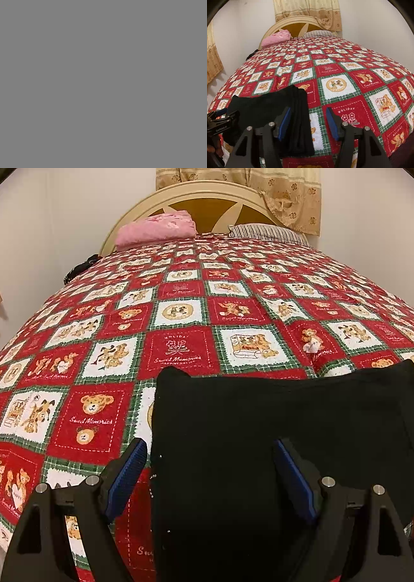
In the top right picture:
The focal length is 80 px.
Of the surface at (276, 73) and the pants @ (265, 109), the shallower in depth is the pants @ (265, 109).
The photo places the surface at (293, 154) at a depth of 8.9 centimetres.
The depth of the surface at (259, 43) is 143.1 centimetres.
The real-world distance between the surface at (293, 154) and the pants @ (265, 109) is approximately 11.0 centimetres.
